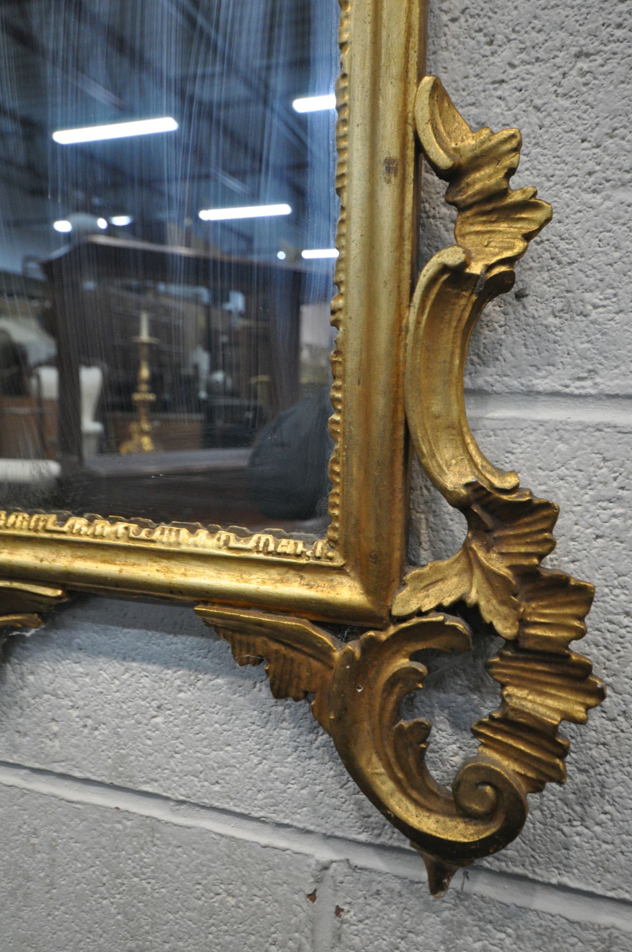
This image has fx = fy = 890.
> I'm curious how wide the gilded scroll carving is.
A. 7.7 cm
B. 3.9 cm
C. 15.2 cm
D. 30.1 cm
C
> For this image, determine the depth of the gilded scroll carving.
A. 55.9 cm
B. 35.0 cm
B
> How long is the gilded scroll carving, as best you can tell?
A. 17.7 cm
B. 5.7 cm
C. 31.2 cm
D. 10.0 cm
C
